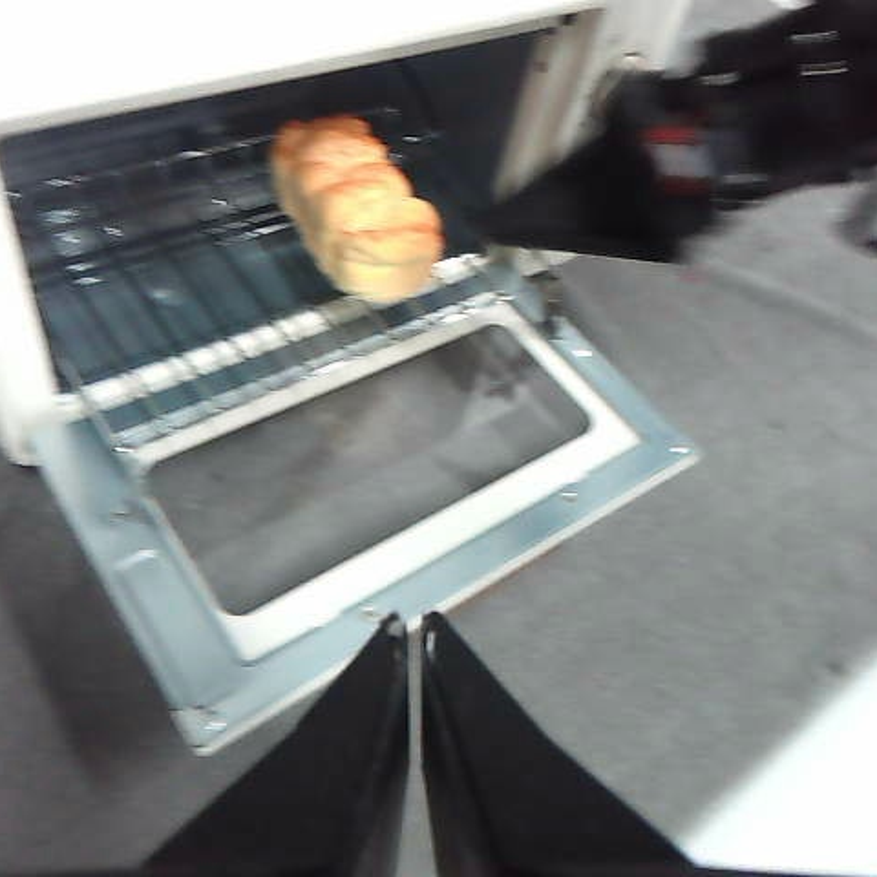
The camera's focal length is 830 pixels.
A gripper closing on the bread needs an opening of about 6.2 cm.
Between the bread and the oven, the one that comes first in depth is the oven.
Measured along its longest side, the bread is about 11.7 cm.
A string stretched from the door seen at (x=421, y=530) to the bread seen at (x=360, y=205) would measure 15.9 cm.
